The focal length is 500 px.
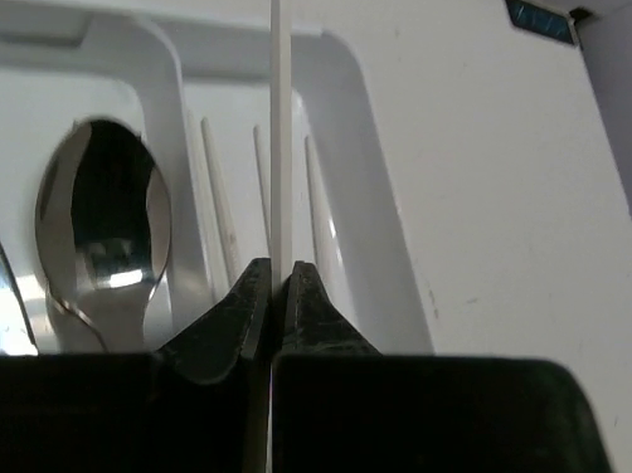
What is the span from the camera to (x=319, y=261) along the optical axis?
22.1 centimetres

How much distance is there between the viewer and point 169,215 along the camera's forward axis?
15.8 centimetres

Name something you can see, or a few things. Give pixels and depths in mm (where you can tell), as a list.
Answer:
- thin white chopstick [280, 100]
- silver spoon [105, 213]: 144 mm

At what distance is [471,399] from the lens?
3.3 cm

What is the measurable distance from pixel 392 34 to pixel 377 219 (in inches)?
5.35

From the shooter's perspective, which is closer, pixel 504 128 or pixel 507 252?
pixel 507 252

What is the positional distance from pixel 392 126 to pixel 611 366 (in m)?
0.239

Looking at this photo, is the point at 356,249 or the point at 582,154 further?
the point at 582,154

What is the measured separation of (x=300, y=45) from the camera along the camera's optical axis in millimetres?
202

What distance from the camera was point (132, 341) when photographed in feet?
0.516

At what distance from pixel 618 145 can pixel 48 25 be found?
0.522 m

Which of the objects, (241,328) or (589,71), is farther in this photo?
(589,71)

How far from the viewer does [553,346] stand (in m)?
0.317

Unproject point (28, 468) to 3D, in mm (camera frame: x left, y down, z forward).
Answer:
(17, 14, 30)

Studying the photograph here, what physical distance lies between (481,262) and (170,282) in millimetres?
190

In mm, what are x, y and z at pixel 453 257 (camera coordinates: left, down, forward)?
(-77, 11, 280)

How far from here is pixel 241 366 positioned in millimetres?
74

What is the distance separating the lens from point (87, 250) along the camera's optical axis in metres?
0.141
